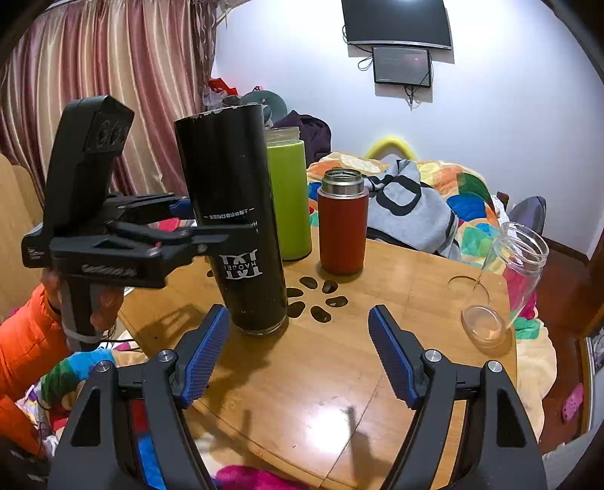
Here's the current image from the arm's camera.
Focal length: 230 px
Q: Is point x=115, y=190 less than 3300 millimetres from the camera?
[A] Yes [B] No
A: A
Q: Given point x=227, y=410 and point x=419, y=365, return the one closer to the camera.
[A] point x=227, y=410 [B] point x=419, y=365
A: B
Q: distance from point x=331, y=343 to point x=298, y=398?
[A] 138 millimetres [B] 67 millimetres
A: B
Q: For this image, determine the depth of point x=331, y=343.
[A] 406 millimetres [B] 757 millimetres [C] 218 millimetres [D] 117 millimetres
A: C
Q: Which sits closer to the camera, point x=298, y=398 or point x=287, y=96, in this frame?
[A] point x=298, y=398 [B] point x=287, y=96
A: A
